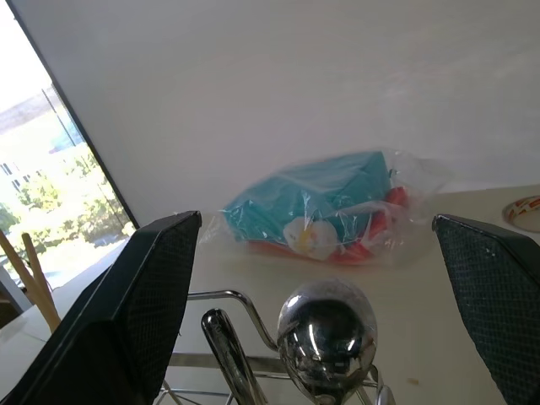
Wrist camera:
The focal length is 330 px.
[request] Depth estimate for the point at <341, 379>, please. (in centimeters) No need to be exact. Leave out the unit.
[reply] 11
[request] How much distance separates the camera from the point at <341, 246>? (in centimeters) No need to be exact. Leave out the unit.
[reply] 42
[request] What's the camera's distance to the point at <483, 248>? (in centimeters) No need to be exact. Leave out the unit.
[reply] 8
[request] Give me the depth of the point at <151, 234>. (in centimeters) No need to be exact. Leave out the unit.
[reply] 8
[request] Checking: how far is the point at <341, 379> from the point at <151, 234>? (in centimeters) No need to be exact. Leave out the unit.
[reply] 8
[request] The point at <153, 227> nearer to the lens than the point at <30, 258>? Answer yes or no.
[reply] Yes.
[request] Estimate the distance from the camera to the point at <521, 220>. (in centimeters) No need to be exact. Leave out the unit.
[reply] 37
